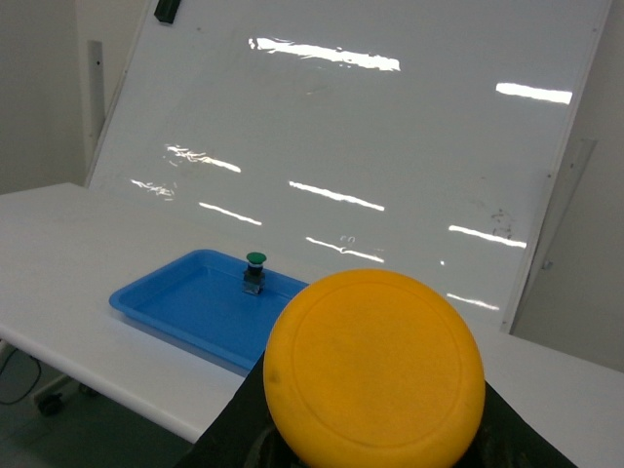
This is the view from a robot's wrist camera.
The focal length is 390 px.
What's the as-the-crow-flies distance from point column 140, row 37 to point column 281, row 352, in m? Leave out the unit.

1.327

Calculate the distance from point column 255, row 44 to point column 329, row 176. Measure in m. Leave out the unit.

0.420

distance camera point column 281, row 352
Measure in m. Leave out the unit.

0.066

What's the spatial distance between point column 333, row 254 and point column 514, row 241, in m? Leave out the unit.

0.387

Checking: how far is point column 255, row 44 from my camera right now, in m? Leave out the unit.

1.020

what depth is point column 333, row 254 at
Measure in m. Leave out the unit.

0.909

